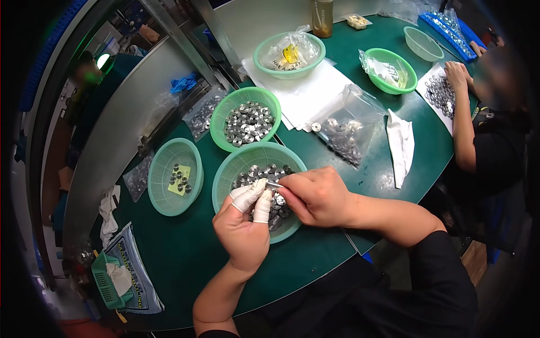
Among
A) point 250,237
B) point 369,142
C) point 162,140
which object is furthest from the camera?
point 162,140

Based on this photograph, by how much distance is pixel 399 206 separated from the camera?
24.3 centimetres

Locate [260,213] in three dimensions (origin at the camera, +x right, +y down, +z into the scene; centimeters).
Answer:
(-2.0, 5.7, 23.0)

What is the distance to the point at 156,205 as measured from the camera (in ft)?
1.162

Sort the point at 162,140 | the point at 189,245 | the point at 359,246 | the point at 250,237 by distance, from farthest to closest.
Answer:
the point at 162,140, the point at 189,245, the point at 359,246, the point at 250,237

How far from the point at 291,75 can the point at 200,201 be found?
1.258 ft

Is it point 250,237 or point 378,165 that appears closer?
point 250,237

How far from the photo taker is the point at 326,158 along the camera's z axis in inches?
14.43

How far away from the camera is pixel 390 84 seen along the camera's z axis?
344 millimetres

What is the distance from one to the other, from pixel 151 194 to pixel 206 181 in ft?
0.539

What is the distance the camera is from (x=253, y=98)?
1.307 ft

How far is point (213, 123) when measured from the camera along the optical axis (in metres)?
0.377

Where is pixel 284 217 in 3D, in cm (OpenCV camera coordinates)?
(1.9, 9.2, 34.2)

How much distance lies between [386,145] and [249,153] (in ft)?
1.028

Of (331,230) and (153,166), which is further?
(153,166)

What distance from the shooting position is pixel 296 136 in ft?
1.264

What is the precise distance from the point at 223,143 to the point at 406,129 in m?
0.439

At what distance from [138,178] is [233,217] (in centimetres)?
45.1

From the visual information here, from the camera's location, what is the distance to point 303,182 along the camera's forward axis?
222mm

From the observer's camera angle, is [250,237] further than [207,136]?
No

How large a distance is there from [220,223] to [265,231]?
0.201 ft

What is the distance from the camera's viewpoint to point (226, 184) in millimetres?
359

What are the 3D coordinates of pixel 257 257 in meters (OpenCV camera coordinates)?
(-0.024, 0.119, 0.217)
